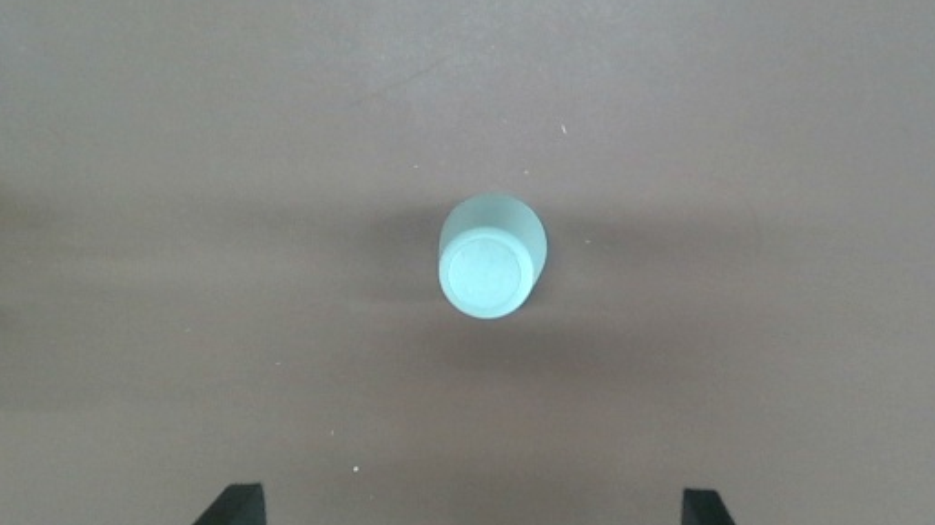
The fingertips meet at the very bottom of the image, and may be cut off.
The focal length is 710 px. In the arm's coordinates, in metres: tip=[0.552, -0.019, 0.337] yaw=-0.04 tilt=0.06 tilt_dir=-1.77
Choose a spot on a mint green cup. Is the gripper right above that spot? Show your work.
Mint green cup: pixel (493, 257)
Spot straight below the gripper: (509, 271)
Error right in the picture ~ -0.009 m
Error up in the picture ~ 0.009 m
Picture right, in the arm's axes = (cos(yaw), sin(yaw)) = (cos(-0.04), sin(-0.04)) = (0.999, -0.040)
Picture up, in the arm's axes = (-sin(yaw), cos(yaw)) = (0.040, 0.999)
Move = error right * picture right + error up * picture up = -0.009 * (0.999, -0.040) + 0.009 * (0.040, 0.999) = (-0.009, 0.009) m
Goal = tip + move = (0.552, -0.019) + (-0.009, 0.009) = (0.543, -0.010) m
Length of the move = sqrt((-0.009)**2 + 0.009**2) = 0.013 m
Lined up (within 0.02 m)? 0.013 < 0.02, so yes
